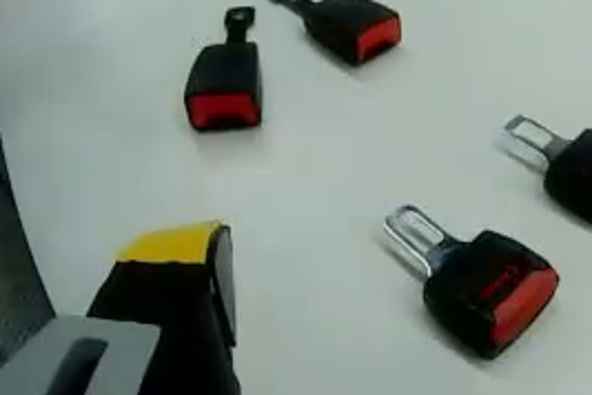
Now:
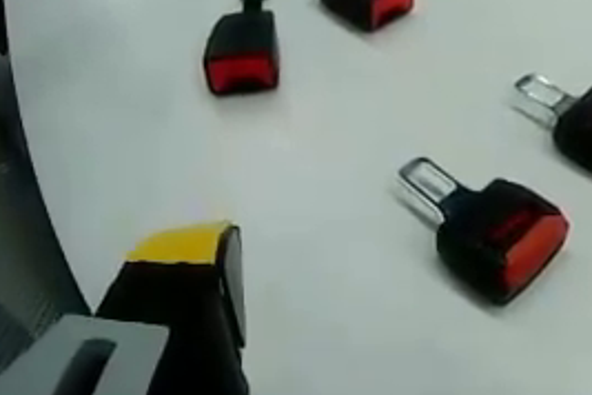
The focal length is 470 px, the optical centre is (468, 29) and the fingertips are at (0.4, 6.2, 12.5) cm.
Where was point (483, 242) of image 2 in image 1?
[471, 301]
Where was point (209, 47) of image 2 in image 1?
[191, 81]
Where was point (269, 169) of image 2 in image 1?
[252, 211]
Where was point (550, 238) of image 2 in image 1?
[539, 293]
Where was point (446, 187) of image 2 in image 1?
[434, 237]
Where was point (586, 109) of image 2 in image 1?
[578, 154]
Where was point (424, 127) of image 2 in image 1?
[411, 170]
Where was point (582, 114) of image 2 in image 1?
[574, 159]
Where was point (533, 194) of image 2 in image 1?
[522, 247]
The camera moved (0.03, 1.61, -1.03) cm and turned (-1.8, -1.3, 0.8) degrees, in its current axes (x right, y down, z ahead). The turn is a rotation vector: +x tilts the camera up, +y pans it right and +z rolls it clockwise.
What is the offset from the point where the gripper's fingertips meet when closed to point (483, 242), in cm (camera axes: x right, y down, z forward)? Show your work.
In image 1: (471, 301)
Lens distortion: too large to triangulate
Depth by eye ≈ 19.3 cm
Right of the camera ≈ 0.6 cm
Down from the camera ≈ 9.4 cm
Offset = (right, down, depth) − fingertips = (0.6, 9.4, 19.3) − (0.4, 6.2, 12.5) = (0.2, 3.2, 6.8) cm
Between the fingers? no
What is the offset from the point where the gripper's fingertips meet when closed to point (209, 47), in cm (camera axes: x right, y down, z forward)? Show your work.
In image 1: (191, 81)
Lens distortion: too large to triangulate
Depth by eye ≈ 29.0 cm
Right of the camera ≈ -18.0 cm
Down from the camera ≈ 1.3 cm
Offset = (right, down, depth) − fingertips = (-18.0, 1.3, 29.0) − (0.4, 6.2, 12.5) = (-18.4, -4.9, 16.5) cm
Between the fingers? no
